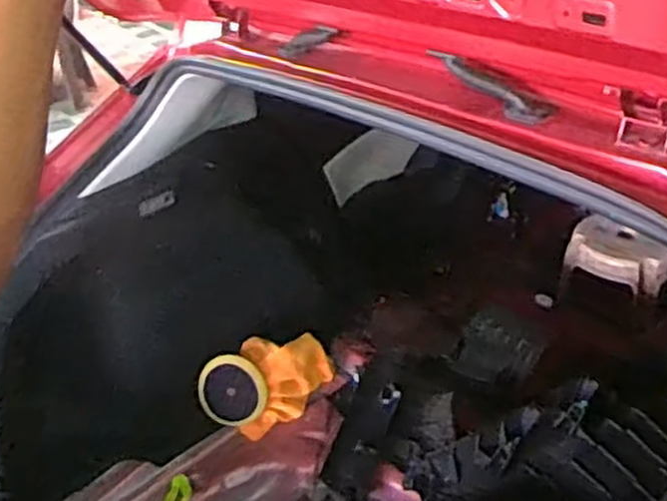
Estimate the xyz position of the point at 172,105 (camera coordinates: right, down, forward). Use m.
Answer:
(-0.288, -0.260, 1.385)

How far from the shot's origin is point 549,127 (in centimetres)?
84.4

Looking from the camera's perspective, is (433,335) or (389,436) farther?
(433,335)

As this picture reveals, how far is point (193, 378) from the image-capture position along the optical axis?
1663 mm

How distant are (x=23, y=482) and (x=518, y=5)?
51.56 inches

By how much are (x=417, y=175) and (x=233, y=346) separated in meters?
0.80

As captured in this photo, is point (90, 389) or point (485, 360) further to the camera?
point (485, 360)

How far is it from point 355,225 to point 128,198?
0.84 meters

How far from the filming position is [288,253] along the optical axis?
172.9 cm

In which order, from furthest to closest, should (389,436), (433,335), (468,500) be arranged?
(433,335), (389,436), (468,500)

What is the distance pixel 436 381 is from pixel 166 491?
604 millimetres

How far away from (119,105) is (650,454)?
1.15 meters

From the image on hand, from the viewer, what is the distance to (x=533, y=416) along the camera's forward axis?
4.644 feet

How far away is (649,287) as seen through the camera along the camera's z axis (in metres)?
2.22

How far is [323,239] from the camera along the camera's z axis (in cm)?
200.1

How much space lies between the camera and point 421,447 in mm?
1475

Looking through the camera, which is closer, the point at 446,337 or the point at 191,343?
the point at 191,343

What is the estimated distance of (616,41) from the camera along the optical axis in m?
0.66

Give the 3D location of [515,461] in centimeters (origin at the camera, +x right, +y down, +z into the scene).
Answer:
(32.7, 37.8, 137.3)

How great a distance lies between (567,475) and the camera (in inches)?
53.30

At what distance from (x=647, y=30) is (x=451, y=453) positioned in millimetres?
997

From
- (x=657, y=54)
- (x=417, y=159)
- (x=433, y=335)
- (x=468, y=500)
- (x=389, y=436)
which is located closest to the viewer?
(x=657, y=54)

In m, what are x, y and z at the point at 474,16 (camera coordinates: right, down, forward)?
(0.142, -0.235, 0.773)
